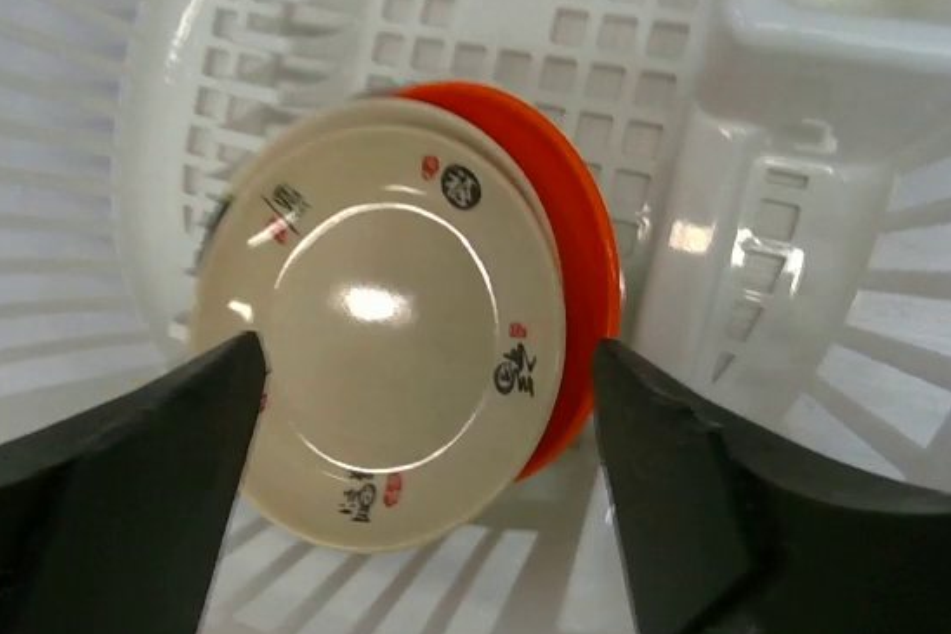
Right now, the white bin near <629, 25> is 21.2 cm from the gripper tips.
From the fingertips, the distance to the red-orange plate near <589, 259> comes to 8.1 cm.
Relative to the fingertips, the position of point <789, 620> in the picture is lower.
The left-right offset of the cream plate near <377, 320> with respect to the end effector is 2.3 cm to the left.
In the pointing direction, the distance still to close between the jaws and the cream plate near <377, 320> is 6.5 cm.
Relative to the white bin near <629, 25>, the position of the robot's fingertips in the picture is lower.
